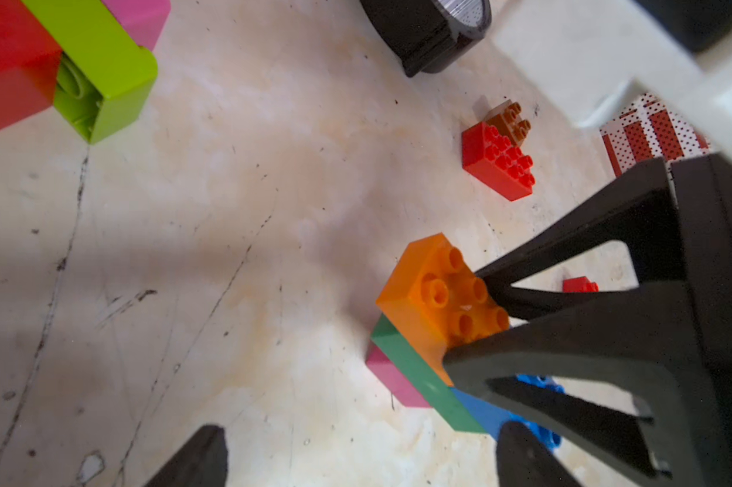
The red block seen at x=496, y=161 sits 0.235 m from the gripper's fingertips.
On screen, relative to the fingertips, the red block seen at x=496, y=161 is higher.
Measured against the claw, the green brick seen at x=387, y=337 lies right.
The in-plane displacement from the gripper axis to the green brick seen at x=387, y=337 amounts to 0.011 m right and 0.026 m down.
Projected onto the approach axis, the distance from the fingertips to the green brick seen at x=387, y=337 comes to 0.063 m.
